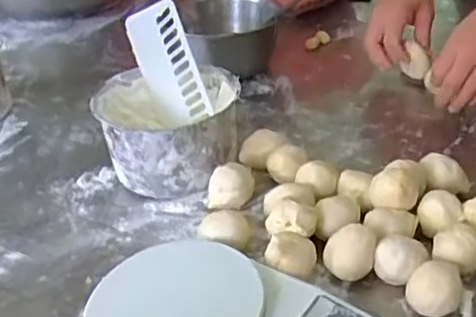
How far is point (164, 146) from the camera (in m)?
0.612
